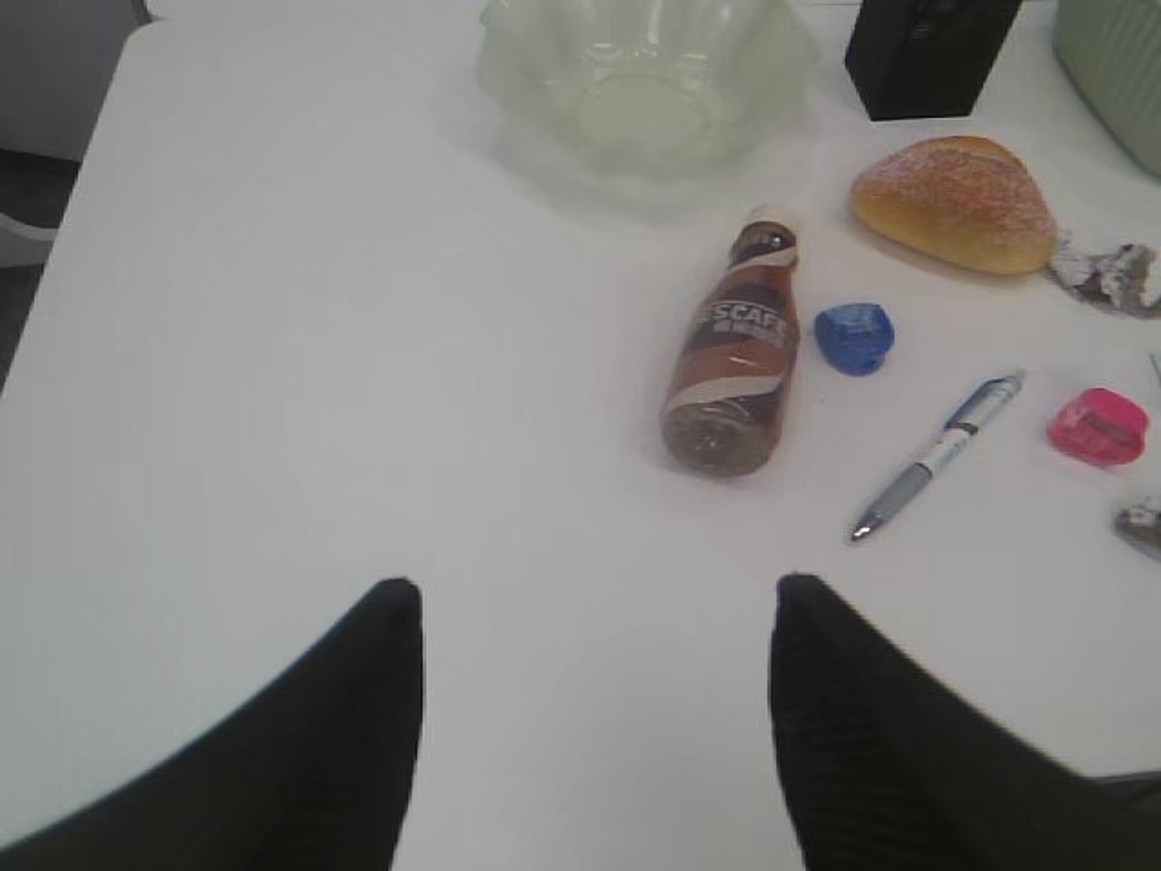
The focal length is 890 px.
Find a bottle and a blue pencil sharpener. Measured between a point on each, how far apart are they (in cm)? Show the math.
Bottle: pixel (722, 412), depth: about 40.6 cm
Blue pencil sharpener: pixel (857, 334), depth: about 48.0 cm
Gap across the image: about 9.3 cm
Depth gap = 48.0 - 40.6 = 7.4 cm
Distance = sqrt(gap across the image^2 + depth gap^2) = sqrt(9.3^2 + 7.4^2) = 11.9 cm
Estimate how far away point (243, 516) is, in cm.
43.2
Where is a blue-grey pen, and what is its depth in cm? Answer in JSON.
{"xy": [998, 391], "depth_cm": 47.5}
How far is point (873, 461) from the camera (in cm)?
45.8
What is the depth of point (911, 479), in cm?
44.2
